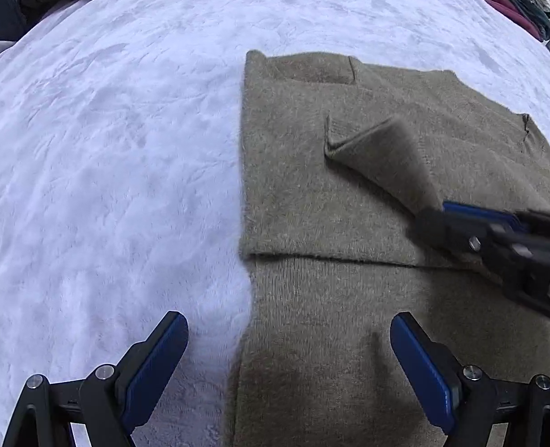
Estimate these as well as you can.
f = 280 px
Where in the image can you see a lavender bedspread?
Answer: (83, 178)
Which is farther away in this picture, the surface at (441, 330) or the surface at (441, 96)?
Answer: The surface at (441, 96)
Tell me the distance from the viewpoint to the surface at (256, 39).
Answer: 0.221 m
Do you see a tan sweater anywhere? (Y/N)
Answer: Y
